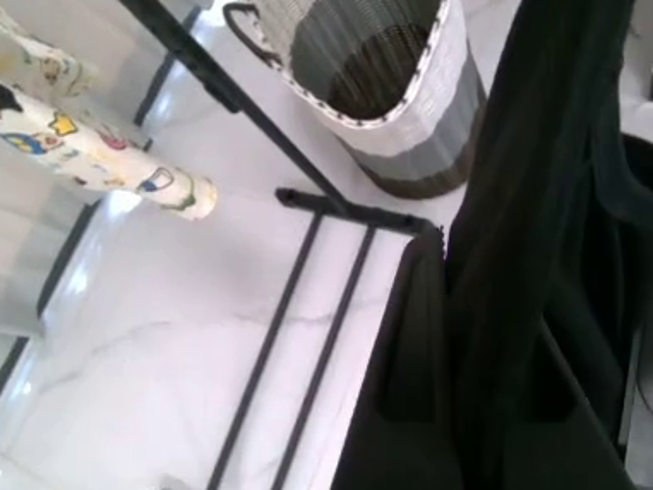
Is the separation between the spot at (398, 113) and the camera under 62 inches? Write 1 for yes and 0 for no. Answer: 1
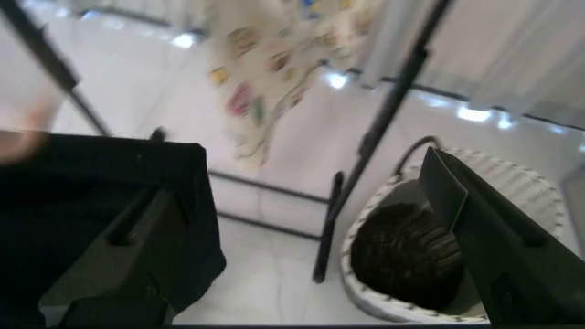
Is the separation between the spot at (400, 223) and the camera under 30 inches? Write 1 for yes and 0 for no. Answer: 0
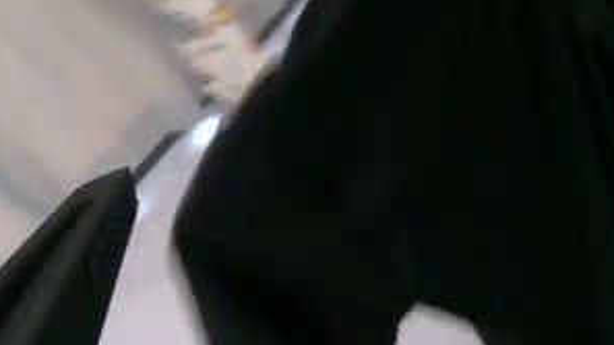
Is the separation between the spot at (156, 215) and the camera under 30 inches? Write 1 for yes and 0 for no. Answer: 0
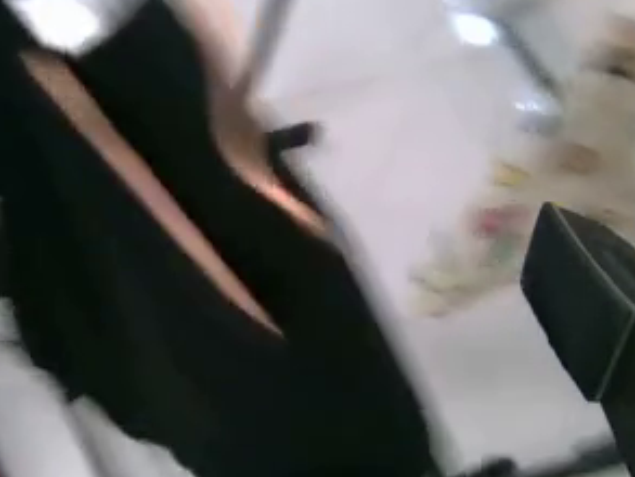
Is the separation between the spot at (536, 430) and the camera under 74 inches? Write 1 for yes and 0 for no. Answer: 1
